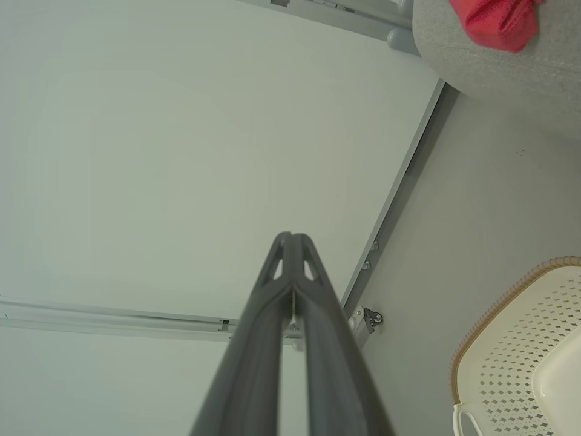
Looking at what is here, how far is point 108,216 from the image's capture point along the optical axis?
2.693 feet

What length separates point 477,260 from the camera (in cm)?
63.2

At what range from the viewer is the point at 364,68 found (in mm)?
689

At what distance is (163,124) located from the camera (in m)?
0.711

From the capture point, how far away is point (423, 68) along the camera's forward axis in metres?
0.700

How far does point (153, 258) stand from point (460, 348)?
0.829 metres

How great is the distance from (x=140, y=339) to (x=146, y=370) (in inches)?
4.33

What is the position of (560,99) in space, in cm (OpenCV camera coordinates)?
(18.8, -8.3, 20.3)

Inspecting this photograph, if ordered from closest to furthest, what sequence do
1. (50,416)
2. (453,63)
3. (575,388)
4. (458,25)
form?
(458,25) → (453,63) → (575,388) → (50,416)

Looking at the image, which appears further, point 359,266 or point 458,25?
point 359,266

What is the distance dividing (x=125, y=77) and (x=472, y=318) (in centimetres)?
92.3

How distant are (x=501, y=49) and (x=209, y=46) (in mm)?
596

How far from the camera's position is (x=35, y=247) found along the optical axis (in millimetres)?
850

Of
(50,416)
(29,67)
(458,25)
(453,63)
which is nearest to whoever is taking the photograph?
(458,25)

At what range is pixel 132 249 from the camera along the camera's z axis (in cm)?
88.6

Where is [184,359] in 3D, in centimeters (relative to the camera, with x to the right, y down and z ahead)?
(-32.0, 42.6, 87.8)

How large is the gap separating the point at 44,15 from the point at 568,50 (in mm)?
847

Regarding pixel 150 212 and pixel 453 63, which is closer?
pixel 453 63

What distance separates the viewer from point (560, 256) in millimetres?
473

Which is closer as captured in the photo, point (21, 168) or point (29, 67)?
point (29, 67)

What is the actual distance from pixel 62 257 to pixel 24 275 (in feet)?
0.544

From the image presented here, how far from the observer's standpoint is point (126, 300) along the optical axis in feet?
3.241

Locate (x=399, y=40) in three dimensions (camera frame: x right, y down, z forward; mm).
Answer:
(241, -393, 653)
